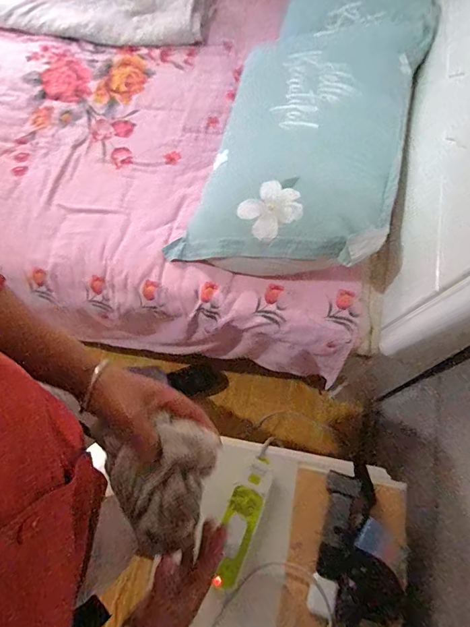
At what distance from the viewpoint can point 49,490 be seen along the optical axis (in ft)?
1.218

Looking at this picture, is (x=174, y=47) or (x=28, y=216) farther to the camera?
(x=174, y=47)

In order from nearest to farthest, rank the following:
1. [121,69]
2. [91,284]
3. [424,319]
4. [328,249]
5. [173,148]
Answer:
[424,319]
[328,249]
[91,284]
[173,148]
[121,69]

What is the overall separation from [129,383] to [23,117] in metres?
1.035

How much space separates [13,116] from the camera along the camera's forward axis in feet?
3.473

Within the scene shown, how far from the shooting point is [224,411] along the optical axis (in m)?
1.223

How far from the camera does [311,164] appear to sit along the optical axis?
2.317 ft

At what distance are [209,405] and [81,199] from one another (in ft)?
2.297

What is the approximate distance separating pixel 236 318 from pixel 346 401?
22.76 inches

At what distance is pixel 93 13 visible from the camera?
1.181 m

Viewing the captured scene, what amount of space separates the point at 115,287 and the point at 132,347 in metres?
0.278

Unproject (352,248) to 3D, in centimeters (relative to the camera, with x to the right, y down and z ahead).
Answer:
(19.4, -10.7, 63.4)

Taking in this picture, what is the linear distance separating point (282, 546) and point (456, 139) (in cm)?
73.5

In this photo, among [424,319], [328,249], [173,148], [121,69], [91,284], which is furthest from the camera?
[121,69]

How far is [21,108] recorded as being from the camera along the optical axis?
1.077m

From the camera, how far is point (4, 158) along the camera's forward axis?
3.283 ft

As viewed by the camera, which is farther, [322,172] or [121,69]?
[121,69]

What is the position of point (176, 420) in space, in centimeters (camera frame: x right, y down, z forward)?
(-5.9, 10.8, 38.7)

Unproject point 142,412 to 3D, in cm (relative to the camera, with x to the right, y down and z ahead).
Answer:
(-9.1, 9.7, 37.6)

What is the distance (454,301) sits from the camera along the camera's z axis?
0.520 meters

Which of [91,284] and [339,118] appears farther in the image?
[91,284]

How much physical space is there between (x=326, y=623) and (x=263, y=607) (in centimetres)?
9.9

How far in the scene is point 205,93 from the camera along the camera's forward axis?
3.443 ft
